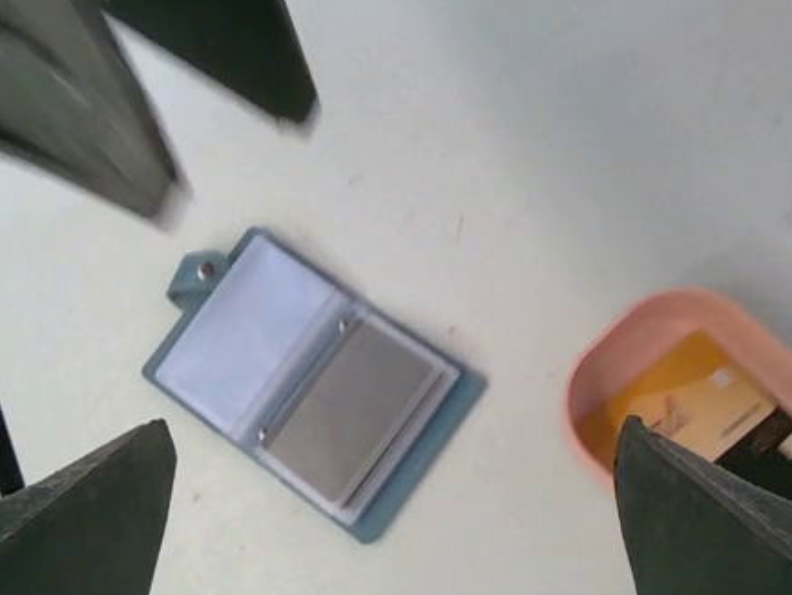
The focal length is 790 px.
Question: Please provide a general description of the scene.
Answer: An open blue-grey card holder with clear sleeves lies on a pale surface. A pink container holding orange and dark items is partly visible at the right. Dark gripper parts extend into the view from the edges.

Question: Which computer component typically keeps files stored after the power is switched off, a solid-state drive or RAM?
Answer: A solid-state drive

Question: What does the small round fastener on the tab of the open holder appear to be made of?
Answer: The fastener appears to be made of metal.

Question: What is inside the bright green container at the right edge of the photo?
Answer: The container is pink, not green; it holds orange and dark items.

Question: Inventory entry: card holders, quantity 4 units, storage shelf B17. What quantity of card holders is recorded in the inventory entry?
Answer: 4 units

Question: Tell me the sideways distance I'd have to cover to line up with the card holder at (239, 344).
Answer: Left: 3.3 inches

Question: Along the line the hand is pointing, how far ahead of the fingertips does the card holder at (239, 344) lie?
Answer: 7.4 inches

